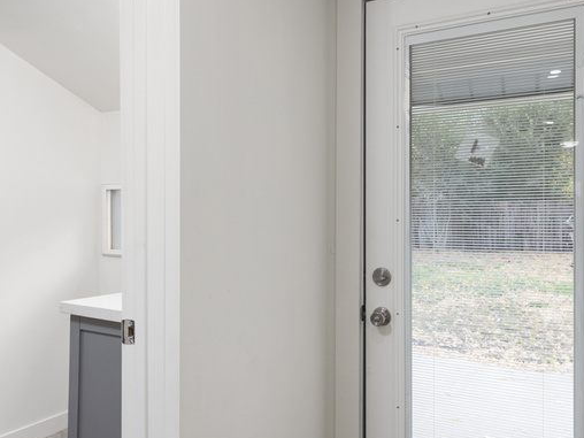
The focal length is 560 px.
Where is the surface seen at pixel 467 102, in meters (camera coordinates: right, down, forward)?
(0.51, -0.34, 1.69)

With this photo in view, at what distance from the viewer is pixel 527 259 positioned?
63.5 inches

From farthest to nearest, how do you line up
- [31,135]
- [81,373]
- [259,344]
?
[31,135]
[81,373]
[259,344]

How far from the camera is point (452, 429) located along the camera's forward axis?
1.69 meters

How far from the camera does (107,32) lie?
2372 mm

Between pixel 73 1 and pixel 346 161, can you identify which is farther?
pixel 73 1

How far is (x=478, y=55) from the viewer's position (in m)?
1.68

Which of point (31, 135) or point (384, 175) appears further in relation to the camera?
point (31, 135)

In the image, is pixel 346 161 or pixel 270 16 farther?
pixel 346 161

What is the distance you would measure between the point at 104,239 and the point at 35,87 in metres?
0.91

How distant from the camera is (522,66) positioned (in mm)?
1634

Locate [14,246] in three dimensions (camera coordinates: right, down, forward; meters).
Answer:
(-1.37, 0.14, 2.66)

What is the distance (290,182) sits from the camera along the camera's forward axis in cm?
158

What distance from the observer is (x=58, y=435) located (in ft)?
9.28

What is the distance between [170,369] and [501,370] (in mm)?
998

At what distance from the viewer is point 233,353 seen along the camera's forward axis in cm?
132

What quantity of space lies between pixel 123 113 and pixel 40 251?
6.35 ft

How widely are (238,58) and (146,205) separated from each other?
44 centimetres

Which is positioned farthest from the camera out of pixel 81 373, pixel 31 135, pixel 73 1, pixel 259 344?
pixel 31 135

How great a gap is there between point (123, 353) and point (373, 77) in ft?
3.82

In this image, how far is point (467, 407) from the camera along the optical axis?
1.67 metres

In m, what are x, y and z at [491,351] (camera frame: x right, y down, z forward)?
(0.57, 0.38, 1.64)

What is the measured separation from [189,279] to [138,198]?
20 cm
